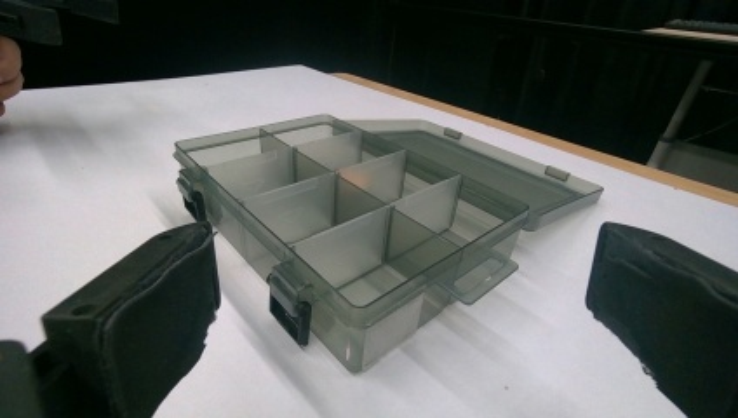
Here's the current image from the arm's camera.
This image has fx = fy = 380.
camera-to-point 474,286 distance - 16.2 cm
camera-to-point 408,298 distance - 15.1 cm
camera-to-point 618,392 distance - 16.4 cm
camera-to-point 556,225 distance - 28.2 cm
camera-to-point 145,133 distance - 37.7 cm
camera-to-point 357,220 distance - 18.9 cm
